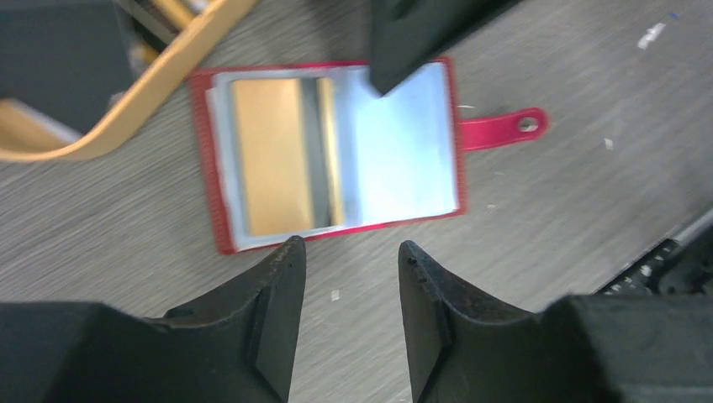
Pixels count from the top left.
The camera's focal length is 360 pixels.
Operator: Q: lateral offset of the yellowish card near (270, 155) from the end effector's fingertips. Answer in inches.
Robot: The left/right displacement of the yellowish card near (270, 155) relative to the tool tip is 1.8 inches left.
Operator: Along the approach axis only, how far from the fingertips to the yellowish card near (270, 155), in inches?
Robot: The along-axis distance from the fingertips to the yellowish card near (270, 155) works out to 2.7 inches.
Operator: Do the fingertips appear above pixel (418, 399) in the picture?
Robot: Yes.
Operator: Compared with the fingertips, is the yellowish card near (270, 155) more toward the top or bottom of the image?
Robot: The yellowish card near (270, 155) is closer to the top edge than the fingertips.
